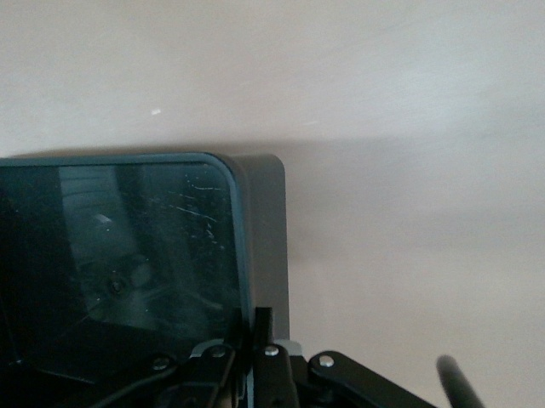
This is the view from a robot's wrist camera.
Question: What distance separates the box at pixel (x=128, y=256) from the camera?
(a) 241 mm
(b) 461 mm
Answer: (a) 241 mm

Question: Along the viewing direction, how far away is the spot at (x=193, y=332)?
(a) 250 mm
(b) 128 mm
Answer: (a) 250 mm

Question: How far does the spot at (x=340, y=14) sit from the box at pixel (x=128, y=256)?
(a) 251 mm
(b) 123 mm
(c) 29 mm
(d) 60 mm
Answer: (a) 251 mm

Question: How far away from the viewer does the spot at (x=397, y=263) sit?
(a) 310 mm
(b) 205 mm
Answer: (a) 310 mm

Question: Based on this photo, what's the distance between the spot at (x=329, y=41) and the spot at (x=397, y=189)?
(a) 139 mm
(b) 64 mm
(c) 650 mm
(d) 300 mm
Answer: (a) 139 mm

